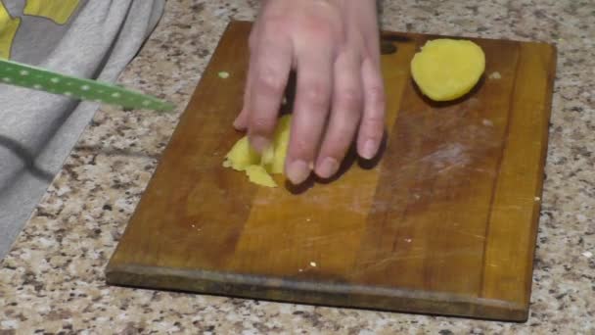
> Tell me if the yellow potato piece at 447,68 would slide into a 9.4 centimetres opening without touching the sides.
Yes
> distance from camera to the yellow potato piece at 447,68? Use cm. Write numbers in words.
Ninety-six centimetres
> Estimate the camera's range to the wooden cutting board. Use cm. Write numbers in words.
Eighty-six centimetres
